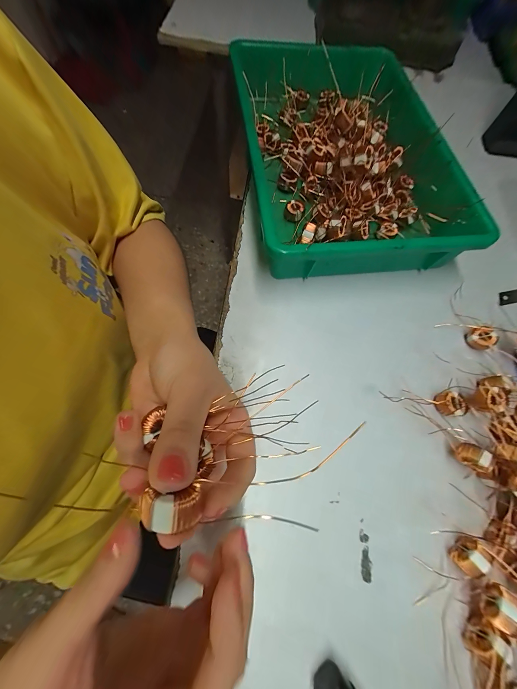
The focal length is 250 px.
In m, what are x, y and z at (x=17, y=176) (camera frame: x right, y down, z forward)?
(-0.161, -0.112, 0.164)

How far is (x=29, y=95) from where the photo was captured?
0.526ft

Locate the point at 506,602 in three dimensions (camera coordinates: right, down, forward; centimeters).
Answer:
(17.1, 17.8, 16.9)

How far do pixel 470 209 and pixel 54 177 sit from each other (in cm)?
37.6

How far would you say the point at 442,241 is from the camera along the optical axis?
9.56 inches

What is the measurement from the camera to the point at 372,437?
0.234 meters

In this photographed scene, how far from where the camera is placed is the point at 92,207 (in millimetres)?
214

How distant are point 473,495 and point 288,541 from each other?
0.565 ft

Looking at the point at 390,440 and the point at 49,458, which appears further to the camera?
the point at 390,440

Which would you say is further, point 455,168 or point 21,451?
point 455,168

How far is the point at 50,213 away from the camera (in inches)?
7.43

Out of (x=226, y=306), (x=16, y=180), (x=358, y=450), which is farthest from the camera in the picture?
(x=226, y=306)

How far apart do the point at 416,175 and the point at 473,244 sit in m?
0.136

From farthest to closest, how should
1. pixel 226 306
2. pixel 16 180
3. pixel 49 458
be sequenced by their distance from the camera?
1. pixel 226 306
2. pixel 49 458
3. pixel 16 180

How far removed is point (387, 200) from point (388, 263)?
10.5cm

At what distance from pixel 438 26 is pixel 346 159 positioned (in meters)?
0.452

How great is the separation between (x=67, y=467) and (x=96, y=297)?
5.82 inches

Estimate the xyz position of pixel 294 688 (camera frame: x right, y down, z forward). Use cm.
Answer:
(2.4, 23.4, 16.7)

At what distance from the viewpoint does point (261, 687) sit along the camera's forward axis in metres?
0.168

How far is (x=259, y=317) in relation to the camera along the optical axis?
267mm

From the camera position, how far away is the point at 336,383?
9.79 inches

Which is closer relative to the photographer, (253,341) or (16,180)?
(16,180)

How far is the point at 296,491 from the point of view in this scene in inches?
8.16
